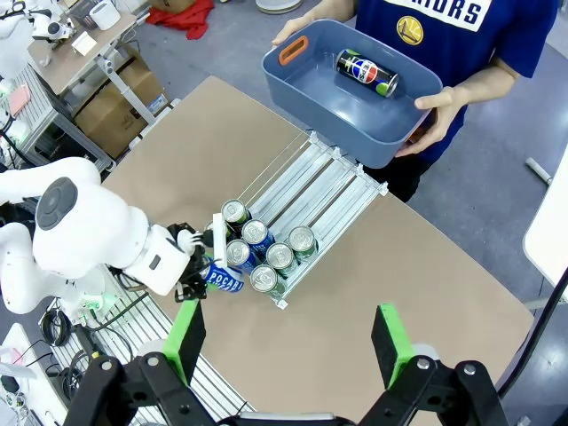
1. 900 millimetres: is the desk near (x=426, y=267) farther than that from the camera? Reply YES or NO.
NO
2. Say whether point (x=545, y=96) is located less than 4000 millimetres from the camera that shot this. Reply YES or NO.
YES
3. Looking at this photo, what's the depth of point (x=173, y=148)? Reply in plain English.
The distance between the lens and point (x=173, y=148) is 898 millimetres.
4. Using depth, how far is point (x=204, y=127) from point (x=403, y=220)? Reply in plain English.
distance from point (x=204, y=127) to point (x=403, y=220) is roughly 615 millimetres
